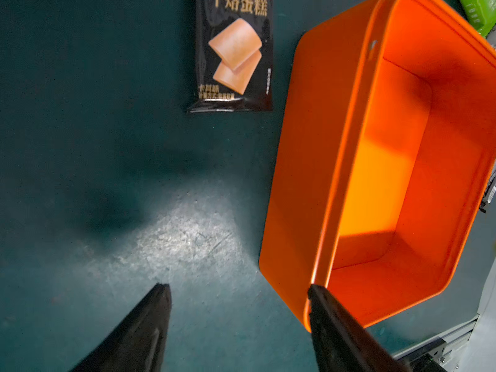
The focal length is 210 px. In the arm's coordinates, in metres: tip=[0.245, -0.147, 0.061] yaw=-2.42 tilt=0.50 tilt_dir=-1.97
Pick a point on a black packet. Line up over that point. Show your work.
Black packet: pixel (233, 54)
Going straight down, the gripper lands at: (207, 244)
Gap right in the image ~ 0.014 m
Gap up in the image ~ 0.104 m
Image right, in the arm's axes = (cos(yaw), sin(yaw)) = (cos(-2.42), sin(-2.42)) = (-0.751, -0.661)
Image up, in the arm's axes = (-sin(yaw), cos(yaw)) = (0.661, -0.751)
Move = gap right * image right + gap up * image up = 0.014 * (-0.751, -0.661) + 0.104 * (0.661, -0.751) = (0.058, -0.087) m
Goal = tip + move = (0.245, -0.147) + (0.058, -0.087) = (0.303, -0.234) m
Distance to move = sqrt(0.058**2 + (-0.087)**2) = 0.105 m
Lined up before the move (within 0.02 m)? 0.105 >= 0.02, so no
